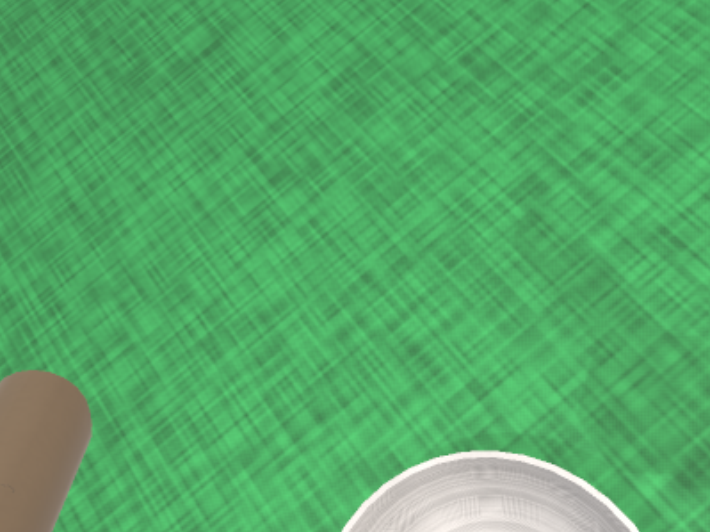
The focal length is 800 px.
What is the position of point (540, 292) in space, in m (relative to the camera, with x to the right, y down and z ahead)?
(0.106, 0.015, 0.462)

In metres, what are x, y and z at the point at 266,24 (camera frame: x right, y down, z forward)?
(-0.066, -0.179, 0.596)

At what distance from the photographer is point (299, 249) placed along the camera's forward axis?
1.687 feet

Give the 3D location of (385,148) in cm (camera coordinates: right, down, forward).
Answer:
(2.0, -7.7, 52.7)

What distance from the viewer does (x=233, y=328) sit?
19.86 inches

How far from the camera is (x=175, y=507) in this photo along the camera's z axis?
0.469 metres

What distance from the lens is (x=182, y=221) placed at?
0.547m

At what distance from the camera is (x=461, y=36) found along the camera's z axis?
545mm

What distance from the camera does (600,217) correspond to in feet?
1.542

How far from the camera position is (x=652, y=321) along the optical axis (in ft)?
1.442

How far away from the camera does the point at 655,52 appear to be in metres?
0.502

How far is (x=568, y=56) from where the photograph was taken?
0.518 metres
